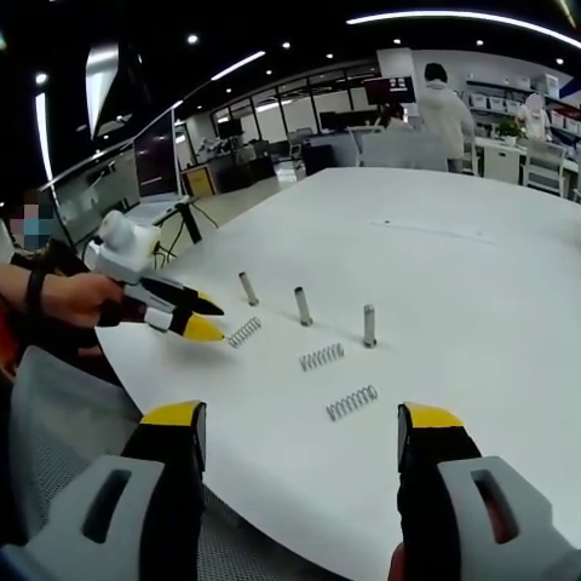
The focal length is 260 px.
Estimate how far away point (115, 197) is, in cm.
445.8
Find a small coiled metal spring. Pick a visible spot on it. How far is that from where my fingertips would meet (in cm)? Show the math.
Where the fingertips would meet: pixel (305, 413), depth ~ 12.5 cm
Small coiled metal spring: pixel (333, 351), depth ~ 30.1 cm
Forward = object depth - fingertip depth = 30.1 - 12.5 = 17.6 cm
Right of the fingertips ~ 3.9 cm
Down from the fingertips ~ 0.5 cm
Total distance = sqrt(forward**2 + right**2 + down**2) = sqrt(17.6**2 + 3.9**2 + 0.5**2) = 18.0 cm
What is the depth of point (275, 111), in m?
4.838
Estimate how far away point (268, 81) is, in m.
4.355
